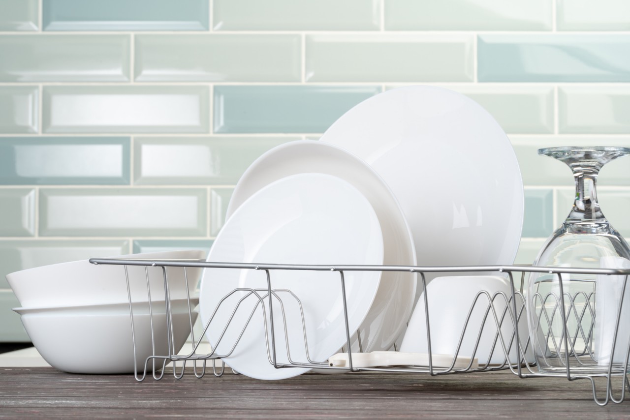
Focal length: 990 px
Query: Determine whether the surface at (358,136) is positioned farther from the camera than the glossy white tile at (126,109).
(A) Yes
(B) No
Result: (B) No
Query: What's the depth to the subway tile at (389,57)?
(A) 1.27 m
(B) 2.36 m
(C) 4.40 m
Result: (A) 1.27 m
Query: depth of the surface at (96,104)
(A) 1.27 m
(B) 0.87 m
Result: (A) 1.27 m
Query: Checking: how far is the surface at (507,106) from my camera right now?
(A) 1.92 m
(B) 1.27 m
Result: (B) 1.27 m
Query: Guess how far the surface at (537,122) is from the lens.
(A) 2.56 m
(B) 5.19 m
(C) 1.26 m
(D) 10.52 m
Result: (C) 1.26 m
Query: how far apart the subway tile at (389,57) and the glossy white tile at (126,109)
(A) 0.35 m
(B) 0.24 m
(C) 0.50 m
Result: (A) 0.35 m
